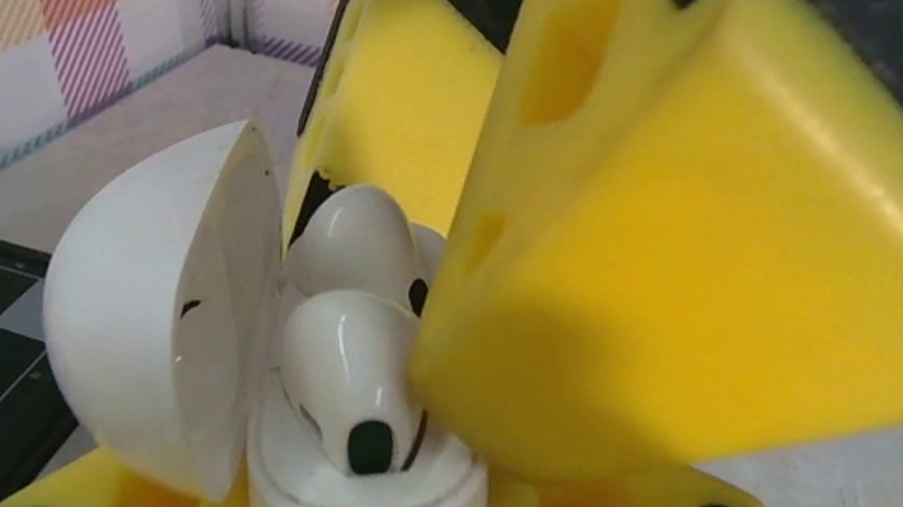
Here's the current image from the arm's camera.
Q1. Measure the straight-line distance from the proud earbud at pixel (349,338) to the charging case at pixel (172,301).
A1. 0.6 in

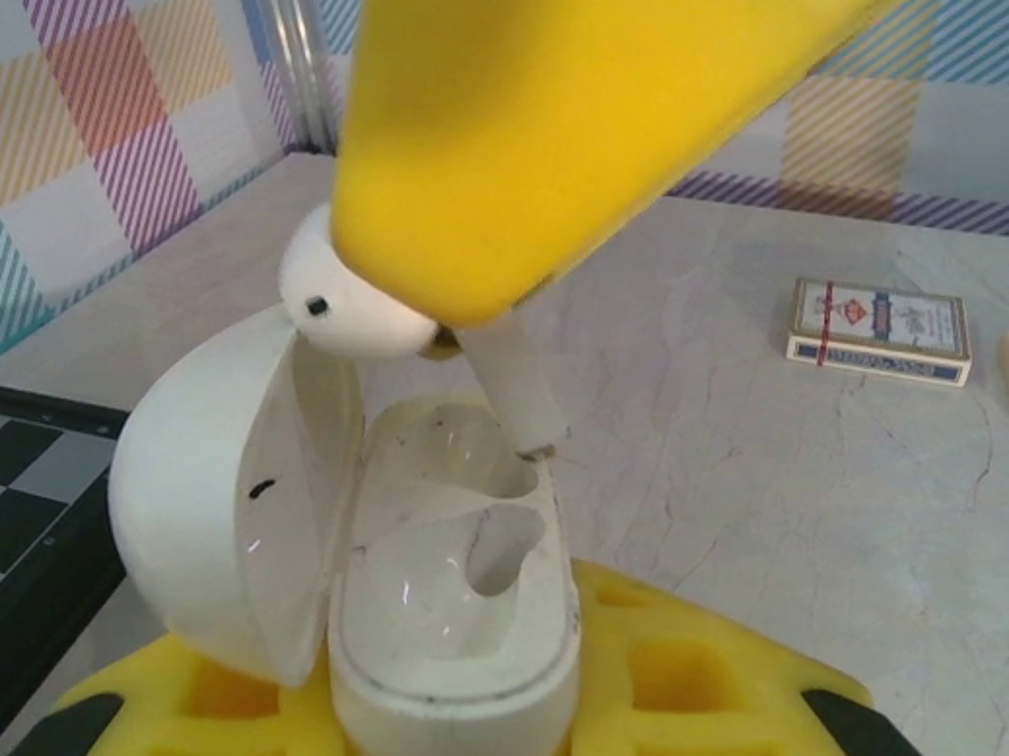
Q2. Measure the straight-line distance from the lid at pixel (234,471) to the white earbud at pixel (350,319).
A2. 0.6 in

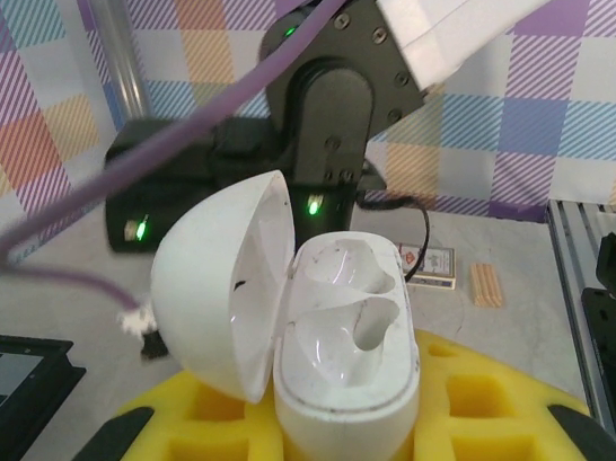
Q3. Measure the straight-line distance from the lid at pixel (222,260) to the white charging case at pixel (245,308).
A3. 0.4 in

